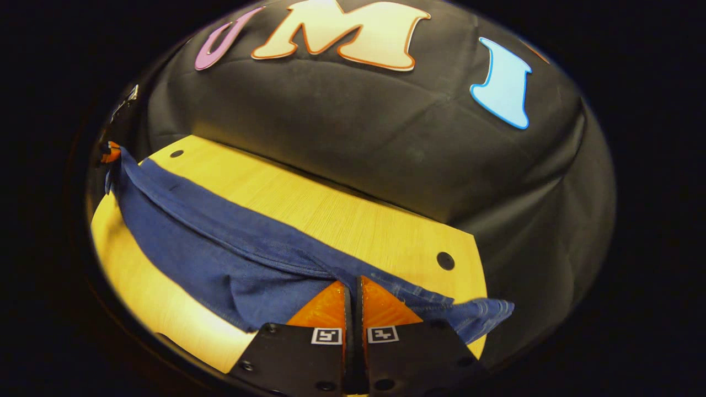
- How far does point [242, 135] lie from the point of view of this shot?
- 39.5cm
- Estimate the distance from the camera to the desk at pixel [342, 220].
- 38.5cm
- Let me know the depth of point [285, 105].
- 32.7cm
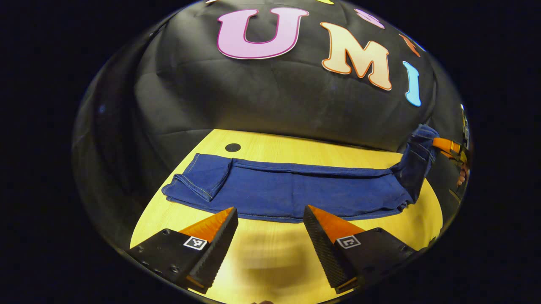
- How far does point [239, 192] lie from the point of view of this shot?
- 29.5cm
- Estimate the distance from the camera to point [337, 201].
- 27.7cm
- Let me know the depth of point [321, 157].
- 45.1cm
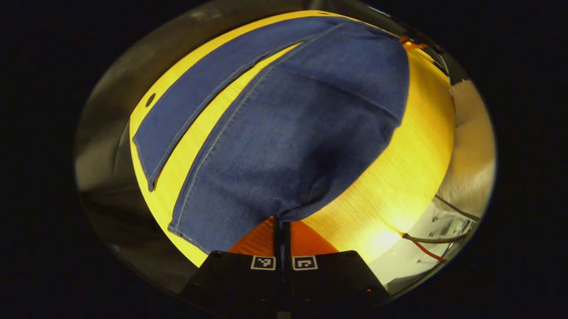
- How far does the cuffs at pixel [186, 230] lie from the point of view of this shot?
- 14.3cm
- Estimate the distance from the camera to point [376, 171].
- 11.9cm
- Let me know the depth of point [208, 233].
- 13.6cm
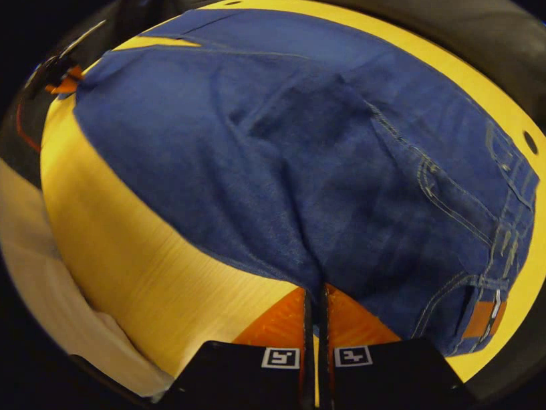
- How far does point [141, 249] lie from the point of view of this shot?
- 14.8cm
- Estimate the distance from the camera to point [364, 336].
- 7.5cm
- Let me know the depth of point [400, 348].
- 5.8cm
